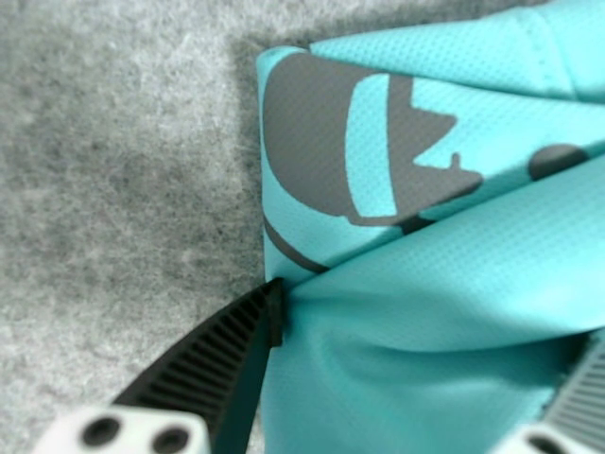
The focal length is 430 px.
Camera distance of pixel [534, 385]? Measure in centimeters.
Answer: It's roughly 10.6 cm from the lens.
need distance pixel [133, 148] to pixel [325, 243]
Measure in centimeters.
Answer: They're about 5.6 cm apart.
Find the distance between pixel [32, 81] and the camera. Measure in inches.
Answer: It's about 4.3 in away.
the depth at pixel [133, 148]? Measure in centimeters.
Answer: Depth: 11.2 cm.
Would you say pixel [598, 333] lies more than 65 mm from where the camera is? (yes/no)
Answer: Yes.
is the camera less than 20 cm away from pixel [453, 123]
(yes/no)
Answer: Yes.
